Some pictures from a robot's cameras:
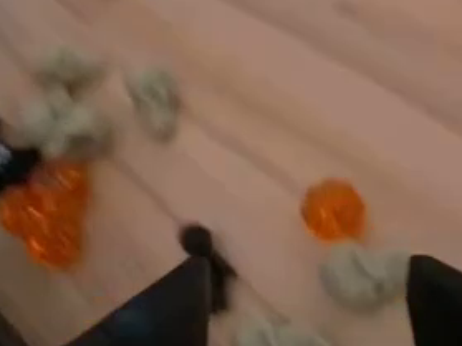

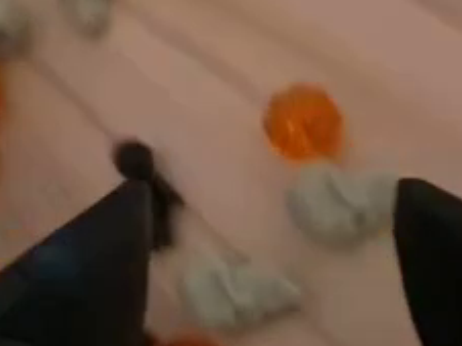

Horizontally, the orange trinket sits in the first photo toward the right.
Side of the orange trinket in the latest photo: right.
